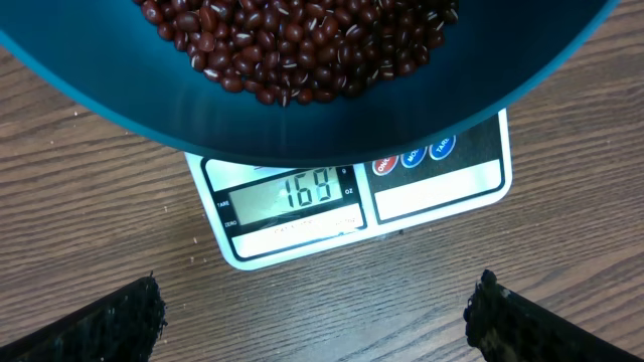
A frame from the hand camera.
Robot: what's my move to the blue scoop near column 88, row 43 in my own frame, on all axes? The fingertips need to go 2.4 in left, 2.7 in up and 0.9 in forward.
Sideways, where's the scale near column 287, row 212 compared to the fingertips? Around 0.7 in left.
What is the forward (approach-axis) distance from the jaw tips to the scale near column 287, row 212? About 2.7 in.
